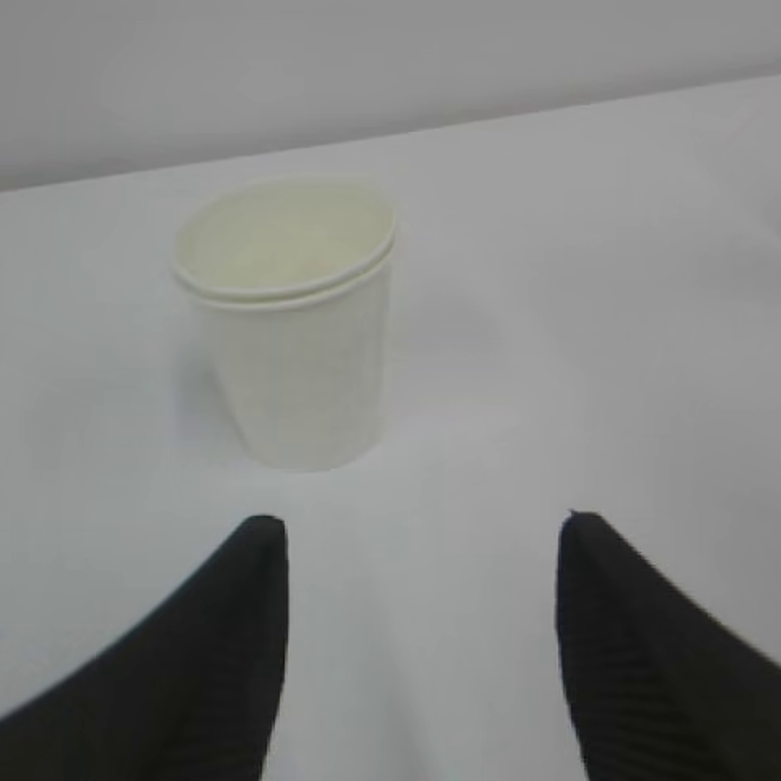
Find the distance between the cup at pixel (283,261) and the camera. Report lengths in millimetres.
285
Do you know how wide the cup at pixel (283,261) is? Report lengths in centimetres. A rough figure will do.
6
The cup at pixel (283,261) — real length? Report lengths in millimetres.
100
